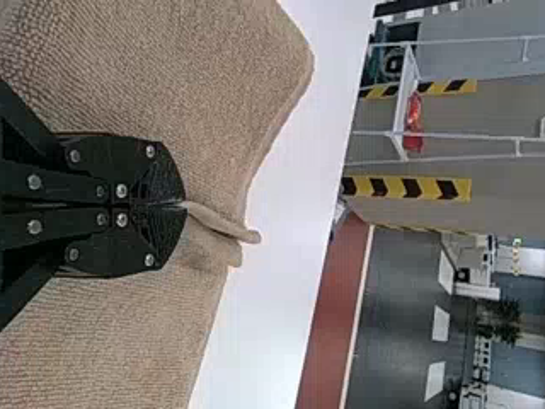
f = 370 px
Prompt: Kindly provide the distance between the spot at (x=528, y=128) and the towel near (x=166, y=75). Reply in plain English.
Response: The towel near (x=166, y=75) lies at a distance from the spot at (x=528, y=128) of about 206.5 centimetres.

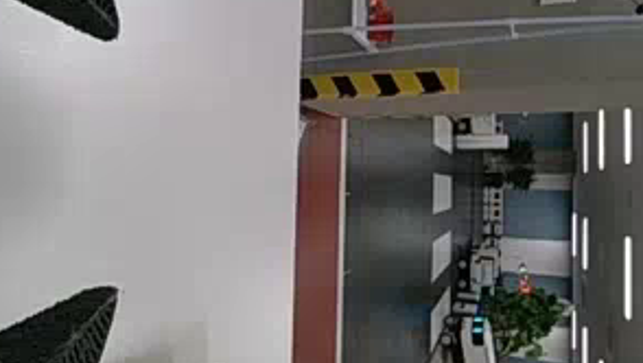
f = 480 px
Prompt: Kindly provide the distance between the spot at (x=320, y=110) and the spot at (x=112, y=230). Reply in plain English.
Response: The spot at (x=112, y=230) lies at a distance from the spot at (x=320, y=110) of about 237.5 centimetres.

